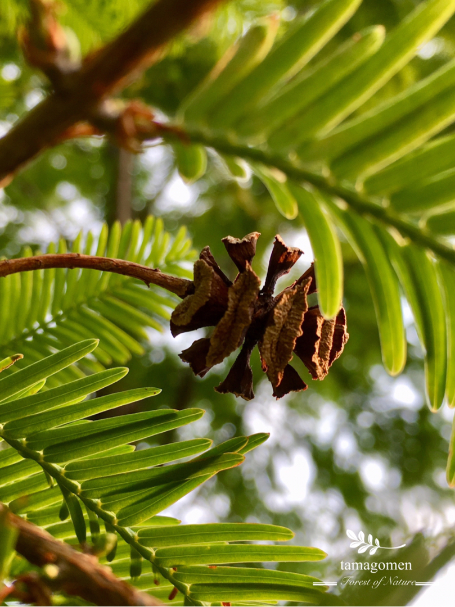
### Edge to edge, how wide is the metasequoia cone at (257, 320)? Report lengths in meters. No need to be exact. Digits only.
0.02

